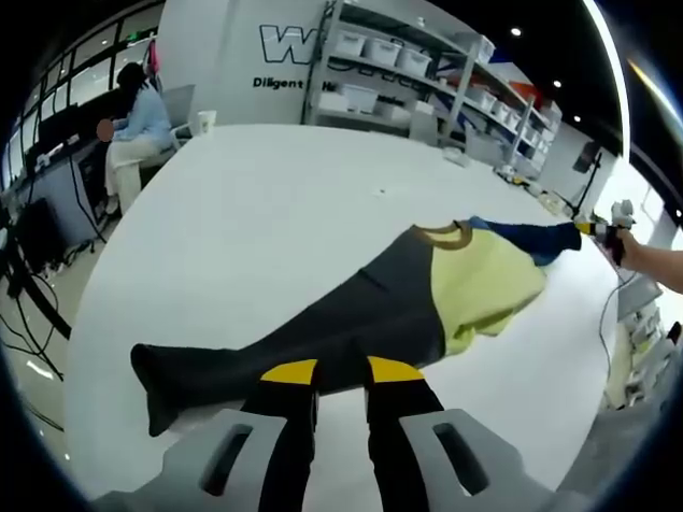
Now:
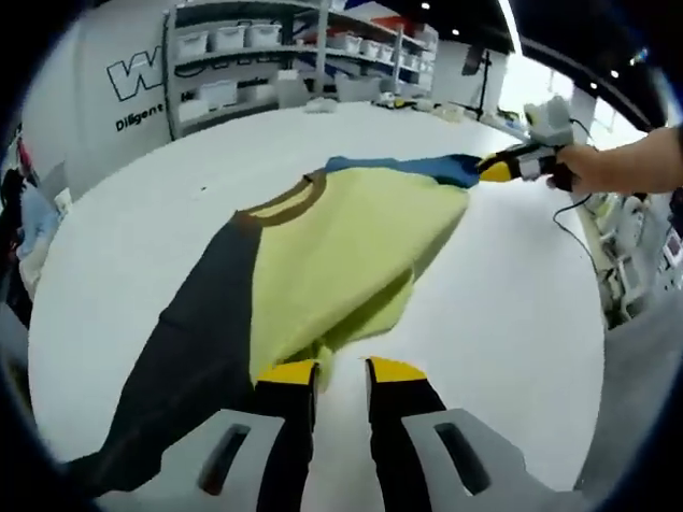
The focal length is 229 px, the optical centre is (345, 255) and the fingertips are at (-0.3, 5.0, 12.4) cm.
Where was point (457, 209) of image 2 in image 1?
[538, 289]
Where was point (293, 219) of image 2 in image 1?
[452, 250]
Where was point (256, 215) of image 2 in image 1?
[428, 235]
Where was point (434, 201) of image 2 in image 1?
[529, 277]
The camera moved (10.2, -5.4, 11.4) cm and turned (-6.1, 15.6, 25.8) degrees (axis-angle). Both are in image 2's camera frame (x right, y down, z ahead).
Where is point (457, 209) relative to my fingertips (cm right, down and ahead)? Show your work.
In image 1: (538, 289)
Lens distortion: too large to triangulate
Depth ≈ 25.9 cm
Right of the camera ≈ 14.1 cm
Down from the camera ≈ -5.8 cm
Offset = (right, down, depth) - fingertips = (14.1, -5.8, 25.9) - (-0.3, 5.0, 12.4) = (14.4, -10.8, 13.5) cm
Between the fingers? no
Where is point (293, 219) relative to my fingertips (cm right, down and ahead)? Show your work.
In image 1: (452, 250)
Lens distortion: too large to triangulate
Depth ≈ 23.0 cm
Right of the camera ≈ -5.4 cm
Down from the camera ≈ -3.7 cm
Offset = (right, down, depth) - fingertips = (-5.4, -3.7, 23.0) - (-0.3, 5.0, 12.4) = (-5.1, -8.7, 10.6) cm
Between the fingers? no
